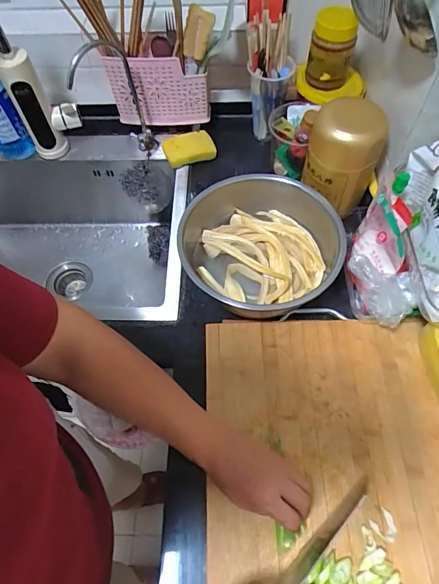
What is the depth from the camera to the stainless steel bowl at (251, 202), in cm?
62.1
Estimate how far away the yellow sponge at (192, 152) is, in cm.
78.9
